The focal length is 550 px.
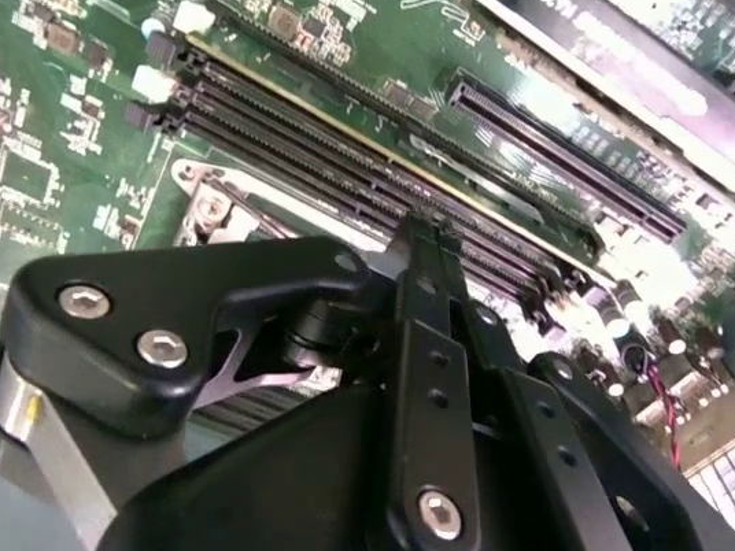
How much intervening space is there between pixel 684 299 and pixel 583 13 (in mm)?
151

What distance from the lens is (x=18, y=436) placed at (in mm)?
77

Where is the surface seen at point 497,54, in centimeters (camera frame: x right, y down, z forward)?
(3.7, -6.3, 15.5)

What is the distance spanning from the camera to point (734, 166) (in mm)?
97

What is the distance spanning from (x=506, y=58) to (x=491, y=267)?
72mm

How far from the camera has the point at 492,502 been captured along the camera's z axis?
0.076 m

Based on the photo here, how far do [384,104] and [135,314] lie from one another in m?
0.109

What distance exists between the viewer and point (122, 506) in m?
0.061

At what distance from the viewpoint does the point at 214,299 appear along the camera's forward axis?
0.086 metres

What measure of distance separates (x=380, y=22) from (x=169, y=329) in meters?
0.113

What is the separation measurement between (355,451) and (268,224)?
118 millimetres

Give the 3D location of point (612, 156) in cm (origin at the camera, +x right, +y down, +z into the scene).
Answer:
(7.7, -3.7, 17.0)

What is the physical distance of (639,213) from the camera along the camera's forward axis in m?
0.171

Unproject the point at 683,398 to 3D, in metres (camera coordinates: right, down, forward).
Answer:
(0.123, 0.048, 0.207)

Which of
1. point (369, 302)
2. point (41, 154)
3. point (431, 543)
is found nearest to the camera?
point (431, 543)

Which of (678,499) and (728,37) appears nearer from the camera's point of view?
(678,499)

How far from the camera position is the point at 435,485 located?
2.56 inches

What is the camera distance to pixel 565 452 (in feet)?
0.267

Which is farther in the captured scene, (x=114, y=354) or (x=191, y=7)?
(x=191, y=7)

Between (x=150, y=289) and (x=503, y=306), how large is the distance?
149 millimetres

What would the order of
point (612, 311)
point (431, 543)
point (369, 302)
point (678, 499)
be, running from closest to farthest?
1. point (431, 543)
2. point (678, 499)
3. point (369, 302)
4. point (612, 311)

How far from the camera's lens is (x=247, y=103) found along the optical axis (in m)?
0.162

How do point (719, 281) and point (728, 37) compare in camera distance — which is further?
point (719, 281)
